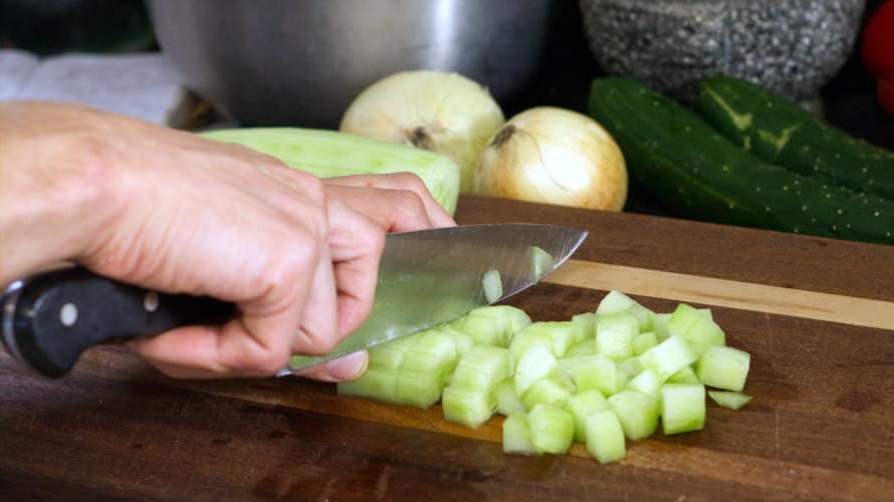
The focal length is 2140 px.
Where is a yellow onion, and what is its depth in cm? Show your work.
Location: (428, 114)
Opposite edges: (352, 101), (500, 127)
Size in pixels = √((500 − 352)² + (127 − 101)²) = 150 px
True size ≈ 7.1 cm
Distance from the camera = focal length × true size / size in pixels = 2140 × 7.1 / 150 = 101.3 cm
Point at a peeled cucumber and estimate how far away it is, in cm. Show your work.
Location: (349, 156)
Opposite edges: (204, 132), (459, 180)
Size in pixels = √((459 − 204)² + (180 − 132)²) = 259 px
True size ≈ 11.3 cm
Distance from the camera = focal length × true size / size in pixels = 2140 × 11.3 / 259 = 93.4 cm
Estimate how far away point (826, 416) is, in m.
0.779
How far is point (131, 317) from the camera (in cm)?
71.0
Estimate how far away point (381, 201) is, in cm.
81.2
